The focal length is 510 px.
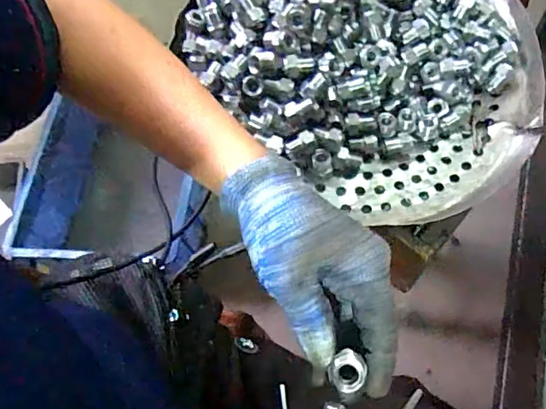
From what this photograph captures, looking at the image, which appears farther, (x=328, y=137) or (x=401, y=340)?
(x=401, y=340)

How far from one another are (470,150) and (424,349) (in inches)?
22.16

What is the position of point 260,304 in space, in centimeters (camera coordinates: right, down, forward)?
(-1.9, 19.9, 102.0)

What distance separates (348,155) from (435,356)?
1.961ft

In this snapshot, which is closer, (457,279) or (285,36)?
(285,36)

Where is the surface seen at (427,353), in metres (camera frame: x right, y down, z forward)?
(0.302, 0.290, 0.945)

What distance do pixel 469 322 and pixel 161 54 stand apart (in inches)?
32.63

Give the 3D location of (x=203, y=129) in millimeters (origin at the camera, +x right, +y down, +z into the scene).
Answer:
(-38, -44, 314)

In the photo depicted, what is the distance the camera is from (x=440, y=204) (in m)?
0.480

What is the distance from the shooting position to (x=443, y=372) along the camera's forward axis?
910mm

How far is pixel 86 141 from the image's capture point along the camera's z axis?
3.499 ft

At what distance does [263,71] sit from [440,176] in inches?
7.99

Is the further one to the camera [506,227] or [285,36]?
[506,227]

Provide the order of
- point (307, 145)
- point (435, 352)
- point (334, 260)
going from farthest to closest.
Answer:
point (435, 352) → point (307, 145) → point (334, 260)

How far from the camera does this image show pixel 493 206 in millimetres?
985

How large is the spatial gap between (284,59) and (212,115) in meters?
0.198

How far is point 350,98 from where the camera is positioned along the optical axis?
503 mm

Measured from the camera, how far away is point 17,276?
0.292 m

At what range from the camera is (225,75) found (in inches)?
19.64

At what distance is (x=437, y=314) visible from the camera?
0.977 meters

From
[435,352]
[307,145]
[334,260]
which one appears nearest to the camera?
[334,260]

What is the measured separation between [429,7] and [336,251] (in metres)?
0.372

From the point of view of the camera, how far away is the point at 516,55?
52.9cm
